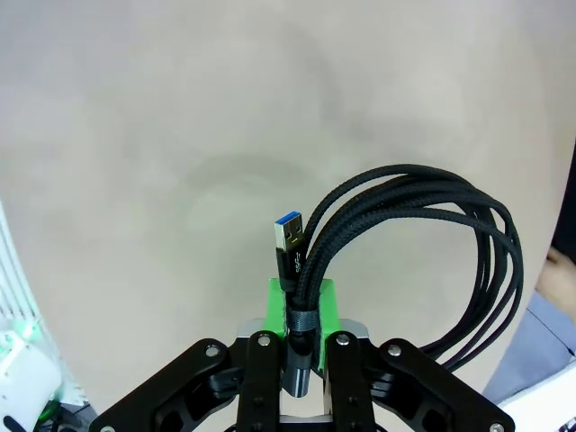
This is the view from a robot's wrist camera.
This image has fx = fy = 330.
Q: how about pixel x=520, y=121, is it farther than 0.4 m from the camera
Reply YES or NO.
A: NO
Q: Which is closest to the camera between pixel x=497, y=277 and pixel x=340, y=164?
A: pixel x=497, y=277
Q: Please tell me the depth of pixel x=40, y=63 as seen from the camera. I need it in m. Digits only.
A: 0.177
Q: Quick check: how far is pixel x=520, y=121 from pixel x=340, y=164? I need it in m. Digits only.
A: 0.184
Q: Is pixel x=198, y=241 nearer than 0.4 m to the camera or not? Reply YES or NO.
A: YES
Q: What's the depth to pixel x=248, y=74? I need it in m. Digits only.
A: 0.207
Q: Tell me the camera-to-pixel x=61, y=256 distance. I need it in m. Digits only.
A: 0.242
